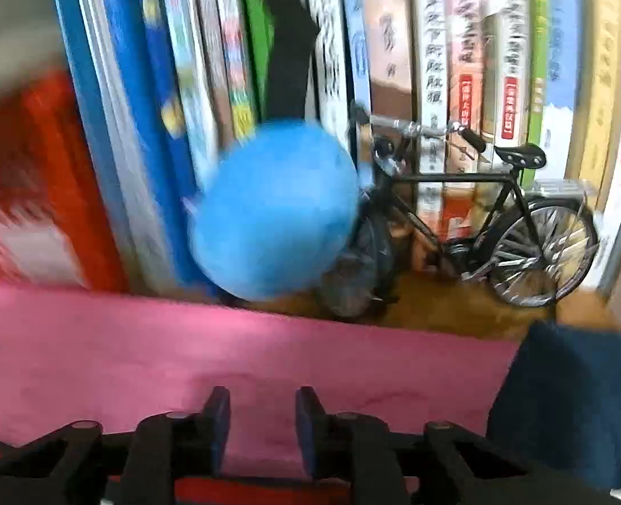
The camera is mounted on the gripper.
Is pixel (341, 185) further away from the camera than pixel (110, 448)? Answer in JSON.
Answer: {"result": true}
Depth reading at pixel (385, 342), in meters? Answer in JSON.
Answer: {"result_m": 0.194}
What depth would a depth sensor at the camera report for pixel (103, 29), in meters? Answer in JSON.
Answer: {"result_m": 0.169}
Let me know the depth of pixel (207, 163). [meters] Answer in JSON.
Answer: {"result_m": 0.206}
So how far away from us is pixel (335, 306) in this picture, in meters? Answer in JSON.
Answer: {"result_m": 0.217}
